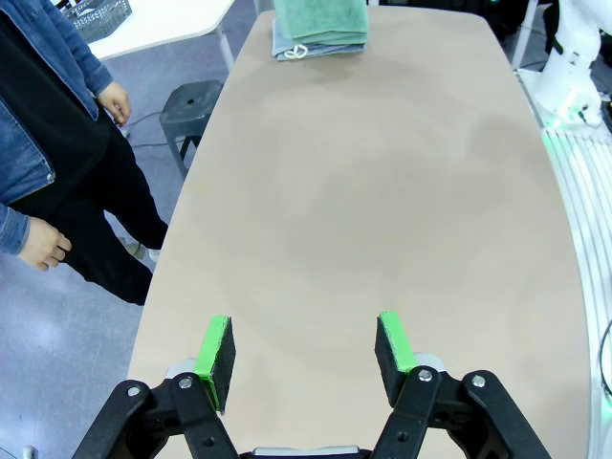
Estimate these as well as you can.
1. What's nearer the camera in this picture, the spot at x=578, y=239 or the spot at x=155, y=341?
the spot at x=155, y=341
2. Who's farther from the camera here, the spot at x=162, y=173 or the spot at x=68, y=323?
the spot at x=162, y=173
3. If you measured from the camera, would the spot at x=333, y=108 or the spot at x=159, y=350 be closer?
the spot at x=159, y=350
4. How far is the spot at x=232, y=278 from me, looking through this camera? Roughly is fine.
approx. 438 millimeters
